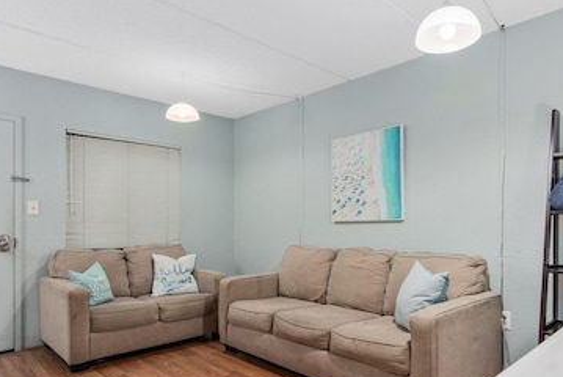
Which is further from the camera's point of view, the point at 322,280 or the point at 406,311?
the point at 322,280

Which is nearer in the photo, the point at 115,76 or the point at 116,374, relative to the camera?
the point at 116,374

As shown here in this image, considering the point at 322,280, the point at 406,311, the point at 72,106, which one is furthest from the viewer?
the point at 72,106

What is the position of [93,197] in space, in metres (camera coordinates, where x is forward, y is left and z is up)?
(4.07, 1.82, -0.11)

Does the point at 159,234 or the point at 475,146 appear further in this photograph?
the point at 159,234

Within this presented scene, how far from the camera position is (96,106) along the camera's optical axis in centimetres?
415

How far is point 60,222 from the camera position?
383 cm

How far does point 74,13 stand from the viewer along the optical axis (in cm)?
277

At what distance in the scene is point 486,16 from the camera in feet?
8.59

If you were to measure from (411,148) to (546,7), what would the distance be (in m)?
1.23

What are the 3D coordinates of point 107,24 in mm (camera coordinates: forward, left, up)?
(2901, 1149, 1072)

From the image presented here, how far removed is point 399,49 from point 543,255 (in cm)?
181

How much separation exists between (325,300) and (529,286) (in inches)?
60.4

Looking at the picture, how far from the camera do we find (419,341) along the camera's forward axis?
6.51 ft

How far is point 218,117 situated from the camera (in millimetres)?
5058

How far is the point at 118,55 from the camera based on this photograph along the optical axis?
134 inches

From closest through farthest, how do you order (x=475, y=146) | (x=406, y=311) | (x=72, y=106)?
1. (x=406, y=311)
2. (x=475, y=146)
3. (x=72, y=106)

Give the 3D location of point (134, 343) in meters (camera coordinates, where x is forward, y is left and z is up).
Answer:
(3.26, 1.20, -1.29)

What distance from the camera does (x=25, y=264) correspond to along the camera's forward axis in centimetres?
364

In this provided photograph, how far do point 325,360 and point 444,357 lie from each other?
788 mm

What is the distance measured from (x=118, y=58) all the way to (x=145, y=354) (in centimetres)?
246

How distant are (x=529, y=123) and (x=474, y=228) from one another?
2.55 feet

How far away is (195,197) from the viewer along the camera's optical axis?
4729mm
